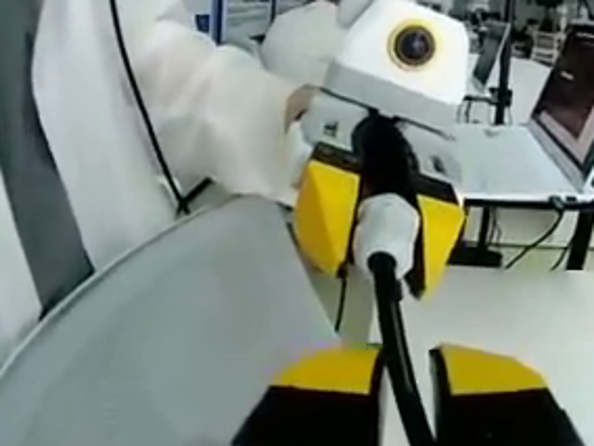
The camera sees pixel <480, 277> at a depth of 23.9 in.
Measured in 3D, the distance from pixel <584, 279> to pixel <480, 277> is 6.6 in.
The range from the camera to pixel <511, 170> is 23.2 in.
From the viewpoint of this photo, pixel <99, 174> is 10.6 in away.
